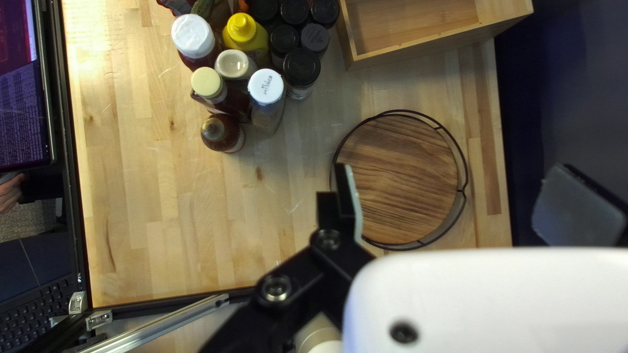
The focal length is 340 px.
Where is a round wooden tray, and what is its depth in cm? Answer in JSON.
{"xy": [397, 155], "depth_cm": 60.8}
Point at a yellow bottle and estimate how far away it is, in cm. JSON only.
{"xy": [245, 34], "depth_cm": 47.6}
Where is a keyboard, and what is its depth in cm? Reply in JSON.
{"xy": [27, 313], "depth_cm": 75.2}
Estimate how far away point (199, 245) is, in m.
0.607
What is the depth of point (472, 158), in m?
0.646
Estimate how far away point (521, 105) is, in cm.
80.4
